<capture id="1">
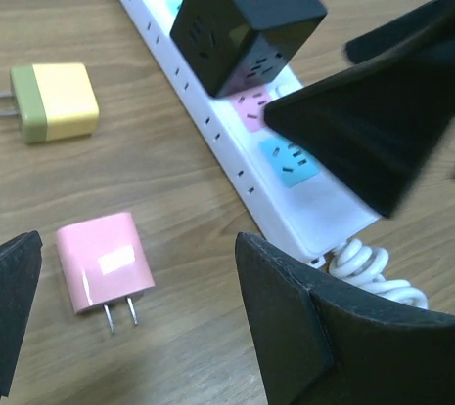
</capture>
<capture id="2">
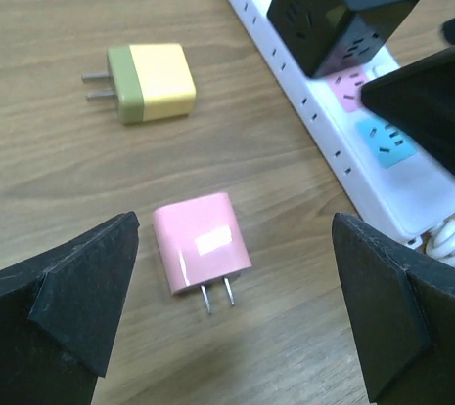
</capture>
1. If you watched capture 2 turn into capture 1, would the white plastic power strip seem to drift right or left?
left
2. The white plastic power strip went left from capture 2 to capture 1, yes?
yes
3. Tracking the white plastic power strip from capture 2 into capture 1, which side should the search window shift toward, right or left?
left
